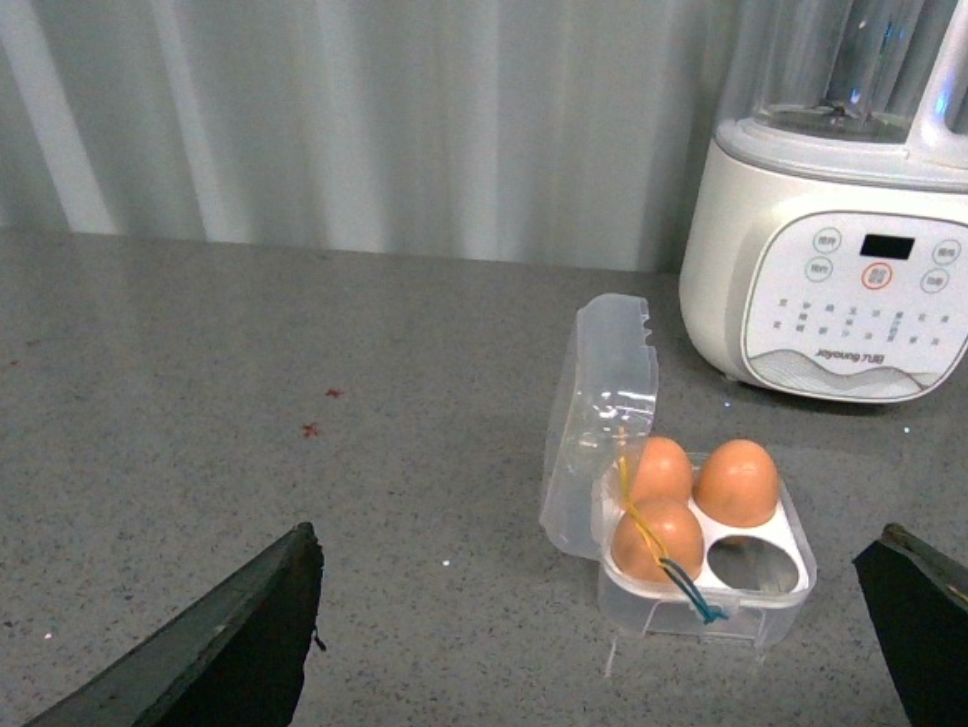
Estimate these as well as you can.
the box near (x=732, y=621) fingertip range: 0.230m
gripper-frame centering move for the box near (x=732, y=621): right 0.083m, down 0.166m
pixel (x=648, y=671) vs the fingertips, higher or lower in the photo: lower
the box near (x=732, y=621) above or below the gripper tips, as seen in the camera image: below
